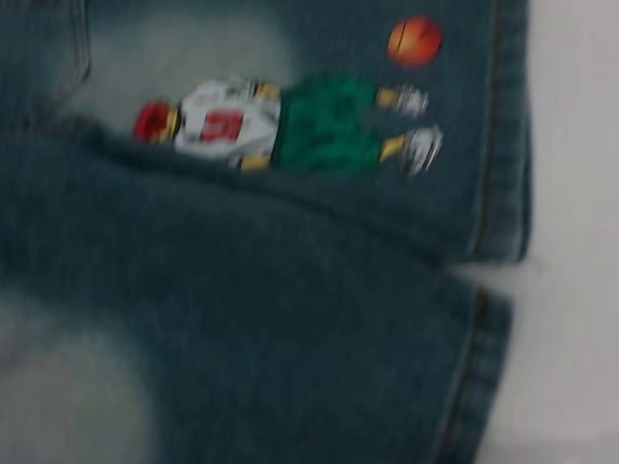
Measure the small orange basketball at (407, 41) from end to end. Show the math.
True size ≈ 2.6 cm
Endpoints: (389, 41), (440, 41)
Apparent size = 440 − 389 = 51 px
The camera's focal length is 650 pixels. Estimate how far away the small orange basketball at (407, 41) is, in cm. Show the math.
Distance from the camera = focal length × true size ÷ apparent size = 650 × 2.6 ÷ 51 = 33.1 cm
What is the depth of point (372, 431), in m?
0.26
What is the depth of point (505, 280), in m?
0.28
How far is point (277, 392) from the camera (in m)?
0.27
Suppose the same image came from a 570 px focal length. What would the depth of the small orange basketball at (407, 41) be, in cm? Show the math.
Distance from the camera = focal length × true size ÷ apparent size = 570 × 2.6 ÷ 51 = 29.1 cm
